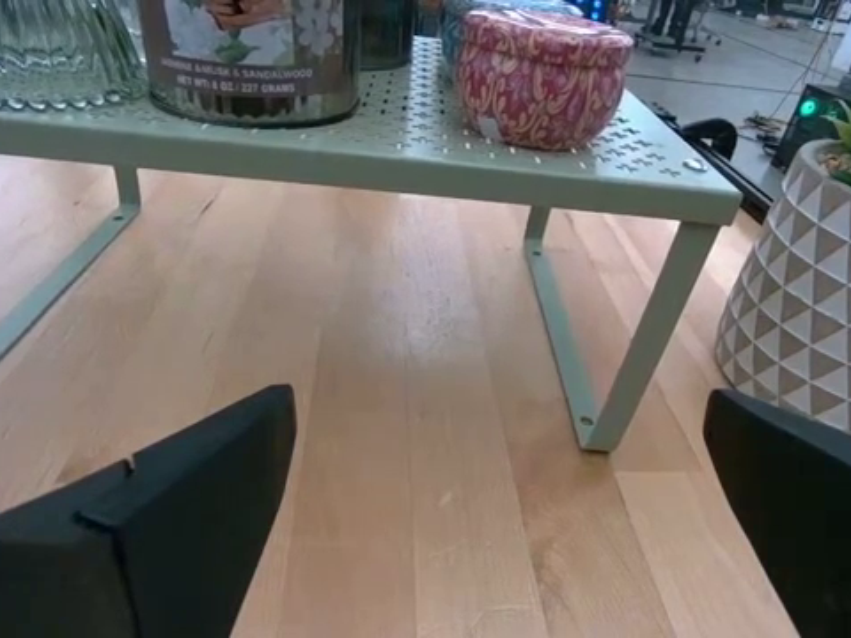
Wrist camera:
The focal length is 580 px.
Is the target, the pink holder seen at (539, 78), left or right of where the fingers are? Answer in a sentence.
To grasp the pink holder seen at (539, 78), the jaws have to slide right.
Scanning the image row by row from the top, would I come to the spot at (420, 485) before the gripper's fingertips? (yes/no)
No.
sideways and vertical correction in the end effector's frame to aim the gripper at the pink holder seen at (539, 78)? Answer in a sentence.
The alignment correction needed for the pink holder seen at (539, 78) in gripper coordinates is 0.7 inches to the right and 2.5 inches up.
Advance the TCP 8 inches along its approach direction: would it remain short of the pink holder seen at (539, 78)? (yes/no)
No
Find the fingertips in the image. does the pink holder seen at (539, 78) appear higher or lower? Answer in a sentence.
The pink holder seen at (539, 78) is higher in the image.
